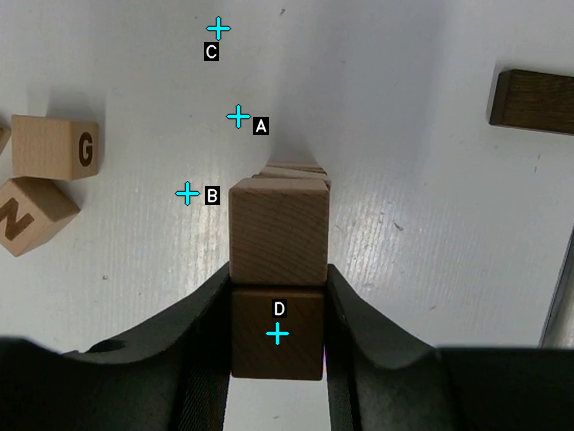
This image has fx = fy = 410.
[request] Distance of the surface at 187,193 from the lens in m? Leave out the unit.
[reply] 0.237
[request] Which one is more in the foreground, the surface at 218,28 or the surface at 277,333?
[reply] surface at 277,333
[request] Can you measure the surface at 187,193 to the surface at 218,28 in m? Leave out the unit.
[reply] 0.092
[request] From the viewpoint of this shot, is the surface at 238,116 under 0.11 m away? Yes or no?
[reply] no
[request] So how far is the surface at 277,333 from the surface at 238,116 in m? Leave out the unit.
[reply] 0.142
